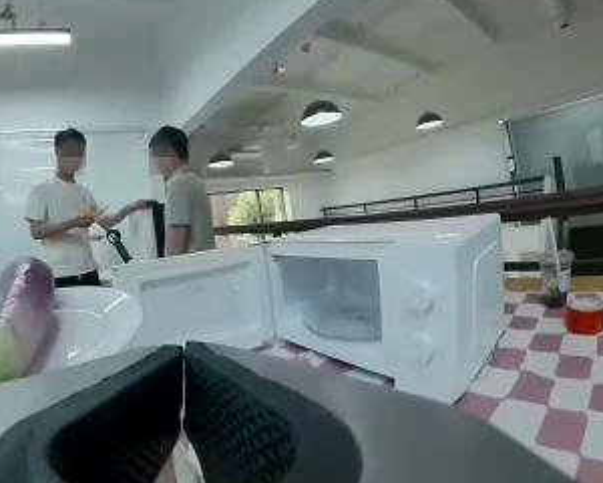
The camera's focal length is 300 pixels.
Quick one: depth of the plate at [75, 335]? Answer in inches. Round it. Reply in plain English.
About 7 inches.

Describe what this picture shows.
A gripper faces a white microwave on a checked tablecloth, with a purple and green item on a white plate to the left and two people standing in the background of a bright room with hanging lamps.

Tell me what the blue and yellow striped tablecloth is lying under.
The tablecloth is not blue and yellow striped but checked in pink and white, and it lies under the microwave.

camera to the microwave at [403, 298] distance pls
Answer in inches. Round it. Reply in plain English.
Roughly 19 inches.

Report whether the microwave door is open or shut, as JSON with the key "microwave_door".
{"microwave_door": "open"}

